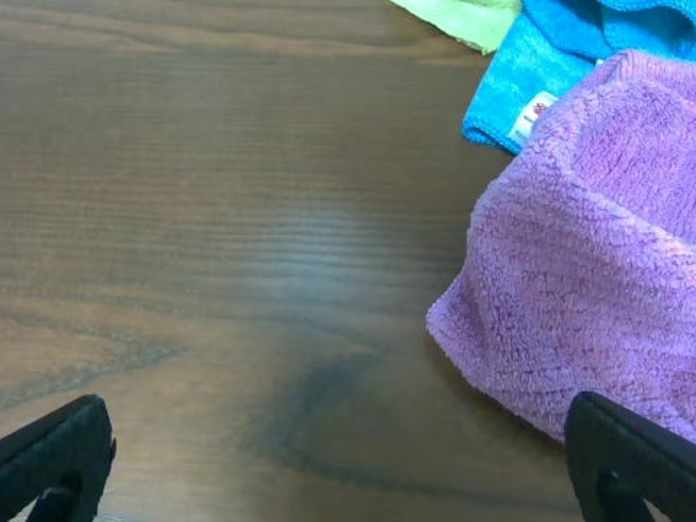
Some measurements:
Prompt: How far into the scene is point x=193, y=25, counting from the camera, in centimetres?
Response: Roughly 28.5 centimetres from the viewpoint.

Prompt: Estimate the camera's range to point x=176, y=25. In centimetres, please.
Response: Maybe 28.4 centimetres.

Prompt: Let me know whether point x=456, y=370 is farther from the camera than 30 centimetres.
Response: No.

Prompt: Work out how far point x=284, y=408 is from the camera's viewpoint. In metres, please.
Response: Roughly 0.182 metres from the viewpoint.

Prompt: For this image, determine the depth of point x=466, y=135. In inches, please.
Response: It's about 9.9 inches away.

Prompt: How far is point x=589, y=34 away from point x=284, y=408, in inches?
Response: Around 10.4 inches, point to point.

